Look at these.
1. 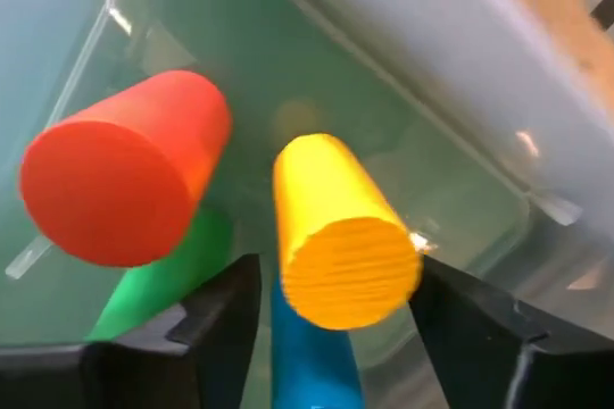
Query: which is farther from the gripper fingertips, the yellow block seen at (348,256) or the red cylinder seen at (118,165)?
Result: red cylinder
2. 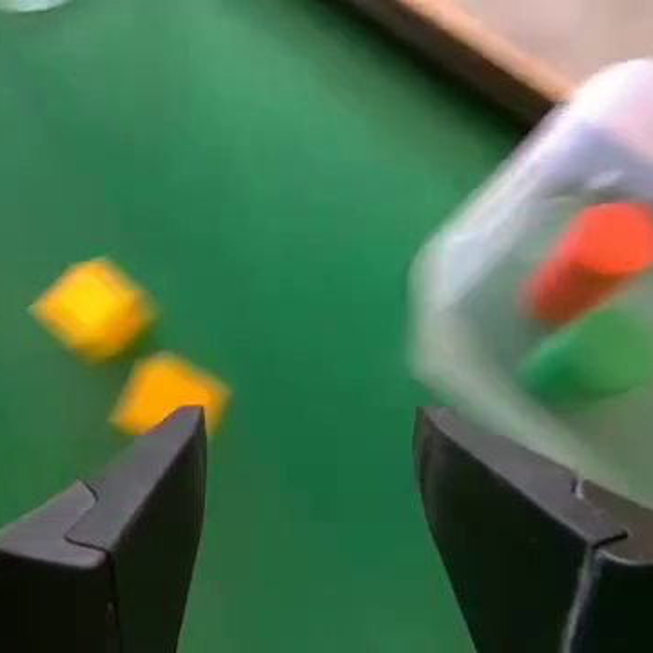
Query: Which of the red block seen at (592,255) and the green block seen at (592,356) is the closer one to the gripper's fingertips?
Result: red block
